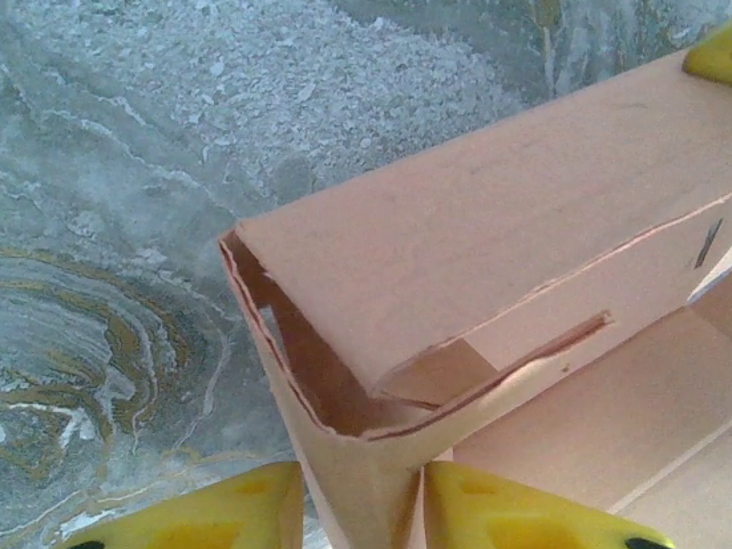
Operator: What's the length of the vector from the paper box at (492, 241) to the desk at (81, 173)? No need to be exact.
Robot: 94 millimetres
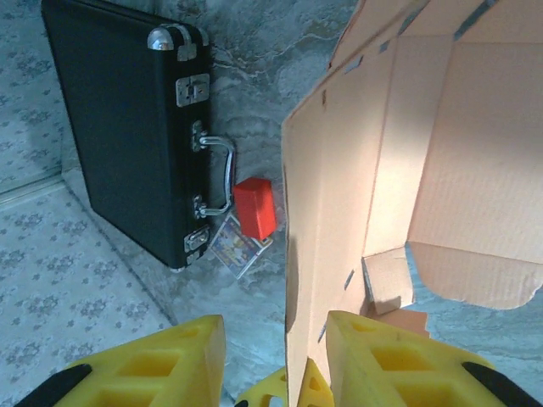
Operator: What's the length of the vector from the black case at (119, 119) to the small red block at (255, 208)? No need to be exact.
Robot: 178 millimetres
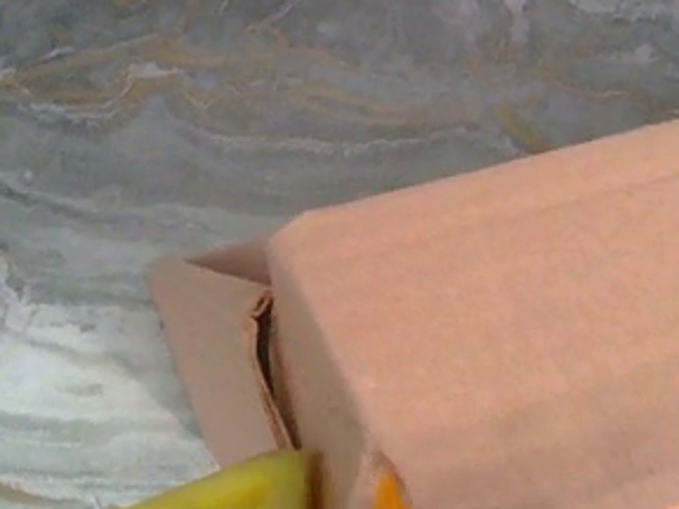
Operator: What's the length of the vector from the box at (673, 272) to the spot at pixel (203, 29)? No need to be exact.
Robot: 127 millimetres
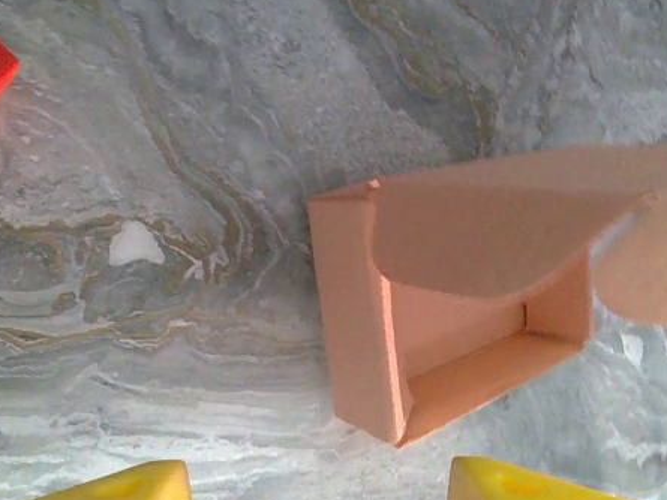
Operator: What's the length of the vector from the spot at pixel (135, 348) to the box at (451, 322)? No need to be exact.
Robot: 166 millimetres
